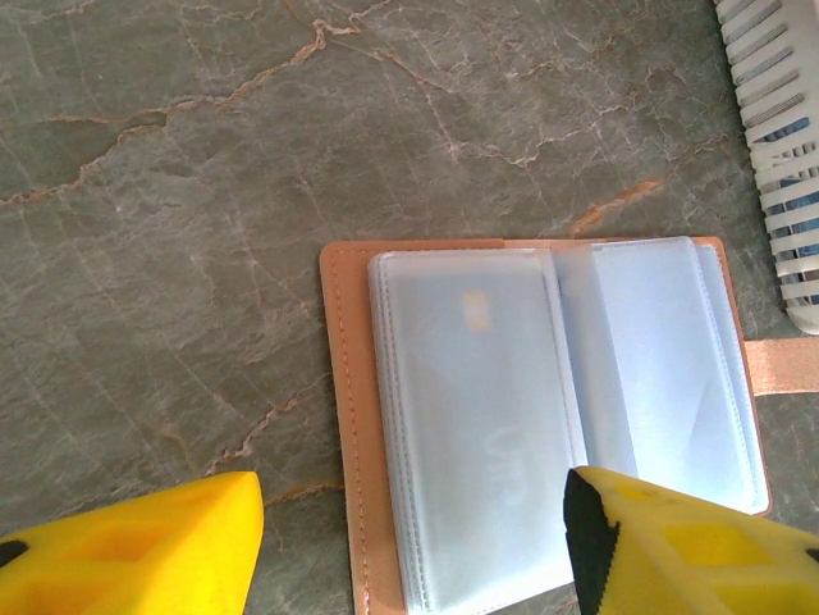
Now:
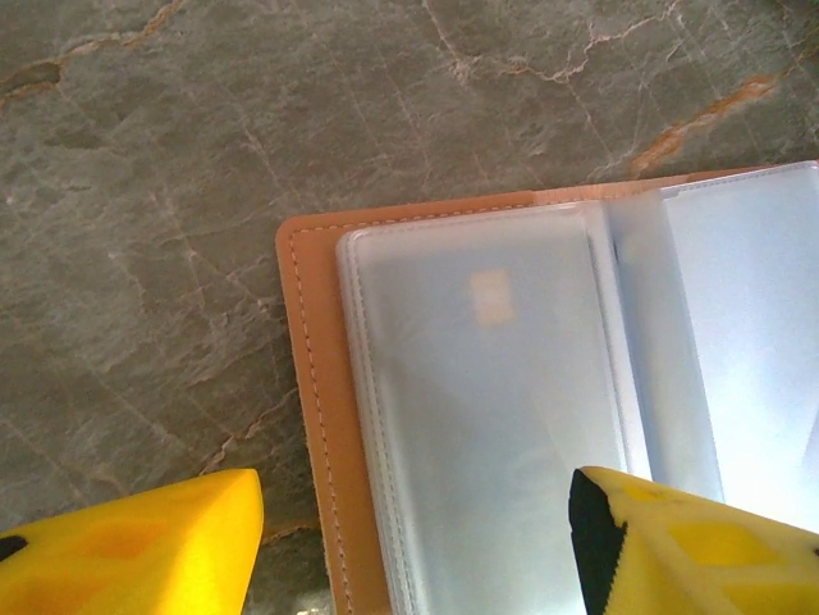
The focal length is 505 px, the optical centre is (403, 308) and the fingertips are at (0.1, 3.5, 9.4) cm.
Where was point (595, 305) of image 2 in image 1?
[547, 324]
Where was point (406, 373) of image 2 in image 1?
[417, 361]
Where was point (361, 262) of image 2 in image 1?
[388, 276]
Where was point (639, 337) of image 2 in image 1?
[576, 349]
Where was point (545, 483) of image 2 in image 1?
[512, 453]
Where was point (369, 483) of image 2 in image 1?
[384, 447]
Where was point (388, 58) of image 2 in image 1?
[403, 136]
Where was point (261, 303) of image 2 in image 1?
[304, 304]
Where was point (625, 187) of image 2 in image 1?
[565, 243]
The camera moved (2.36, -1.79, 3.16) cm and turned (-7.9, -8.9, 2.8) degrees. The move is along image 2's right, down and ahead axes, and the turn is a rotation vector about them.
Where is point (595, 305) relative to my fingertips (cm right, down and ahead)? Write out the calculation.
In image 1: (547, 324)
Lens distortion: small
Corrected for the turn = (547, 324) rotated by (7.9, 8.9, -2.8) degrees = (637, 243)
Parallax in y = 243 − 305 = -62 px
Pixels from centre = 243 − 308 = -65 px
Depth = (focal length × move down − pixels from centre × move ahead) ÷ parallax = (505 × (-1.79) − (-65) × 3.16) ÷ (-62) = (-903.95 − (-205.4)) ÷ (-62) = -698.55 ÷ (-62) = 11.3 cm
Right of the camera = (x − centre x) × depth ÷ focal length = (595 − 403) × 11.3 ÷ 505 = 4.3 cm
Down from the camera = (y − centre y) × depth ÷ focal length = (305 − 308) × 11.3 ÷ 505 = -0.1 cm
From the fingertips = (right, down, depth) − fingertips = (4.3, -0.1, 11.3) − (0.1, 3.5, 9.4) = (4.2, -3.6, 1.9) cm
Between the fingers? no
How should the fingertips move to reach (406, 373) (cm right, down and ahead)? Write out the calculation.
In image 1: (417, 361)
Lens distortion: small
Corrected for the turn = (417, 361) rotated by (7.9, 8.9, -2.8) degrees = (497, 289)
Parallax in x = 497 − 406 = 91 px
Pixels from centre = 497 − 403 = 94 px
Depth = (focal length × move right − pixels from centre × move ahead) ÷ parallax = (505 × 2.36 − 94 × 3.16) ÷ 91 = (1191.8 − 297.04) ÷ 91 = 894.76 ÷ 91 = 9.8 cm
Right of the camera = (x − centre x) × depth ÷ focal length = (406 − 403) × 9.8 ÷ 505 = 0.1 cm
Down from the camera = (y − centre y) × depth ÷ focal length = (373 − 308) × 9.8 ÷ 505 = 1.3 cm
From the fingertips = (right, down, depth) − fingertips = (0.1, 1.3, 9.8) − (0.1, 3.5, 9.4) = (0.0, -2.2, 0.4) cm
Between the fingers? maybe
